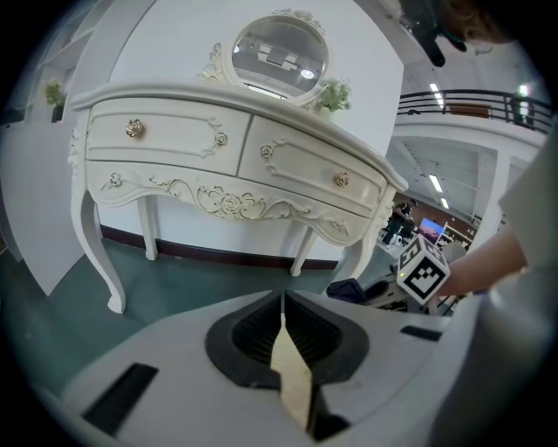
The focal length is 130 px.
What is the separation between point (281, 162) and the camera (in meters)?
0.24

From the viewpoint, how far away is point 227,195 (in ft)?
0.78

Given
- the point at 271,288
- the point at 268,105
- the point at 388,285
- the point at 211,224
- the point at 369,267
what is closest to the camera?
the point at 268,105

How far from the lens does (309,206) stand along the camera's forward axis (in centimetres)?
28.6

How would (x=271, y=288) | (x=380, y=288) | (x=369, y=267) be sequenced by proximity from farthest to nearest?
(x=369, y=267)
(x=271, y=288)
(x=380, y=288)

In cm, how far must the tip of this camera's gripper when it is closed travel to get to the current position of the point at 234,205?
19.1

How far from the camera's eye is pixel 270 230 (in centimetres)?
81.1

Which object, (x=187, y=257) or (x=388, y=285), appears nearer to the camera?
(x=388, y=285)

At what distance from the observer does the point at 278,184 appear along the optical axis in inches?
10.17

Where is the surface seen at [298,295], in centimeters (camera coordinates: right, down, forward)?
(1.4, 5.4, 9.1)

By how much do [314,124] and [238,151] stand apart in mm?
149

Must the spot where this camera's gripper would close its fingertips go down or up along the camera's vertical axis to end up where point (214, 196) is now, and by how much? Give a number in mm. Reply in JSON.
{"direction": "up", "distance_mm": 105}

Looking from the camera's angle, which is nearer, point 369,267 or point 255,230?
point 255,230

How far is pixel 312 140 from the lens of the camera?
0.756 ft

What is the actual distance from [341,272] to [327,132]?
0.50 meters

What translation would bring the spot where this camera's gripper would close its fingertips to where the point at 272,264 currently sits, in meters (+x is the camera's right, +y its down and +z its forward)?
(-0.064, 0.242, 0.804)

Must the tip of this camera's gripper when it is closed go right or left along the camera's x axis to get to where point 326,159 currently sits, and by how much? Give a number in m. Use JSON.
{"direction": "right", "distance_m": 0.088}

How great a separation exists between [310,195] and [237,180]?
15.5cm

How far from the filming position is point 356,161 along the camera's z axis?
0.825 feet

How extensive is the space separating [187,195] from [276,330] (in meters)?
0.26

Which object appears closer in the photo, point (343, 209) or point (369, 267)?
point (343, 209)

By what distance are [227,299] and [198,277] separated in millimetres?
219

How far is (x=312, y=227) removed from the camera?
1.027 ft

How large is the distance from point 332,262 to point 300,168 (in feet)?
3.41

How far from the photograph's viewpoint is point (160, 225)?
61.5 cm

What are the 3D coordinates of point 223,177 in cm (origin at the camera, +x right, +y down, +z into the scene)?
(-10.6, -8.7, 22.8)

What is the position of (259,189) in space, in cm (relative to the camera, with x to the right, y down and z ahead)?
(-4.1, -6.7, 25.3)
